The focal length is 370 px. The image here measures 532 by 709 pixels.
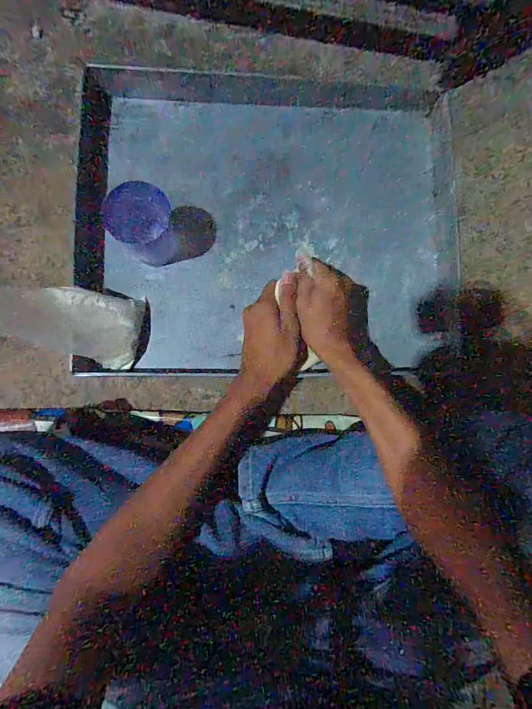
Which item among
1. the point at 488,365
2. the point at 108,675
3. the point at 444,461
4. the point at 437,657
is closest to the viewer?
the point at 108,675

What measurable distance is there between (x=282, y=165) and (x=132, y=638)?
0.59 meters

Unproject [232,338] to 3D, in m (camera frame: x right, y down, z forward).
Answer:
(-0.047, -0.023, 0.526)

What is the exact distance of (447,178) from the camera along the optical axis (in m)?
0.54

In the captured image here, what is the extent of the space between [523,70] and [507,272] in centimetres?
27.1

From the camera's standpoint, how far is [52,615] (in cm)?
28.4

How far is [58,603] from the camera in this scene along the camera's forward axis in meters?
0.29

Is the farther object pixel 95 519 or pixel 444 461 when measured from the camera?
pixel 444 461

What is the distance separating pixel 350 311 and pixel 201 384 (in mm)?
235

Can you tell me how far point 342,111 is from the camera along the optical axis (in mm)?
564

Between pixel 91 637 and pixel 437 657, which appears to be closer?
pixel 91 637

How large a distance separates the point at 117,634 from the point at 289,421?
288mm

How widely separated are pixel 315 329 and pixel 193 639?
37.9 centimetres

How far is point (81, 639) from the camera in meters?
0.29

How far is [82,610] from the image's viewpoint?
0.975 feet

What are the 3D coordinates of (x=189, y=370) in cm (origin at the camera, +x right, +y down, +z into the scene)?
(-10.6, 2.2, 51.5)

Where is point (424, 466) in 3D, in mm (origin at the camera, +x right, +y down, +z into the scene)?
(196, 139, 461)

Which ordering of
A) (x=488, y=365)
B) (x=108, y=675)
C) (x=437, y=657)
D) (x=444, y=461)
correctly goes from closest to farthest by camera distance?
1. (x=108, y=675)
2. (x=437, y=657)
3. (x=444, y=461)
4. (x=488, y=365)

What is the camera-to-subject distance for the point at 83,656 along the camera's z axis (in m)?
0.29

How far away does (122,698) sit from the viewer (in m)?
0.29

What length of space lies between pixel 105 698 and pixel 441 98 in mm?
776

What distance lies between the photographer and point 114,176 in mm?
527

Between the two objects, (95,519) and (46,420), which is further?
(46,420)
